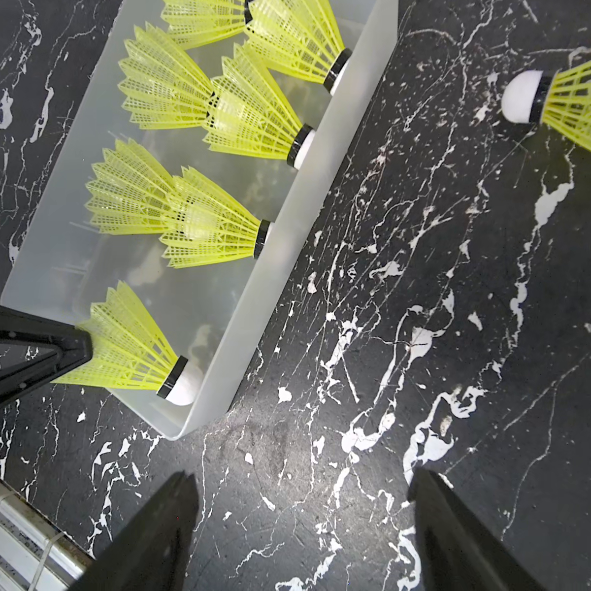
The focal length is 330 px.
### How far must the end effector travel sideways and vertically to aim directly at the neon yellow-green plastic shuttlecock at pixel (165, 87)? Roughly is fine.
Pointing the fingers straight at the neon yellow-green plastic shuttlecock at pixel (165, 87) calls for a shift of 94 mm left and 108 mm up.

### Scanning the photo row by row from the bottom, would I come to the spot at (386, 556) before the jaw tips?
Yes.

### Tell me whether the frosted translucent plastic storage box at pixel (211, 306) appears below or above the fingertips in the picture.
The frosted translucent plastic storage box at pixel (211, 306) appears above the fingertips in the picture.

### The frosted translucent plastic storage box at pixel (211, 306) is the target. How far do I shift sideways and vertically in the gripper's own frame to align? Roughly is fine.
To center the frosted translucent plastic storage box at pixel (211, 306) on the tool axis, the gripper moves 73 mm left and 30 mm down.

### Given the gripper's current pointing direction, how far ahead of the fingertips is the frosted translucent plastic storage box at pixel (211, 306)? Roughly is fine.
The gripper's remaining advance to be level with the frosted translucent plastic storage box is 162 mm.

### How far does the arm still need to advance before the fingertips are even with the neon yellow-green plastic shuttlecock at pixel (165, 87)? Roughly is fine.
The approach depth from the fingertips to the neon yellow-green plastic shuttlecock at pixel (165, 87) is about 192 mm.

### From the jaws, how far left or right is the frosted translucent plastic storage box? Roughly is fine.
Compared with the fingertips, the frosted translucent plastic storage box sits off to the side by 73 mm left.

